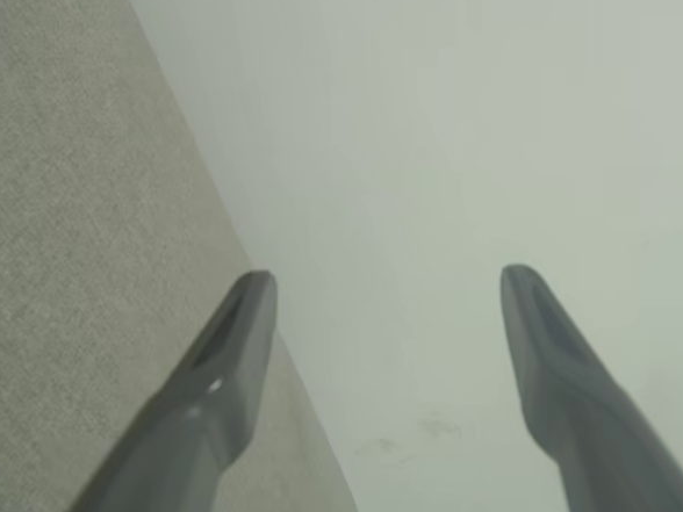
The spot at pixel (642,29) sits 558 mm from the camera.
Comparing the spot at pixel (534,31) and the spot at pixel (357,179), the more distant object is the spot at pixel (357,179).
Relative to the camera, the spot at pixel (603,462) sits at a depth of 67 mm.
The spot at pixel (588,102) is at a depth of 606 mm.
The camera is separated from the spot at pixel (127,121) by 339 mm.
The estimated depth of the spot at pixel (515,488) from the camera is 1051 mm.
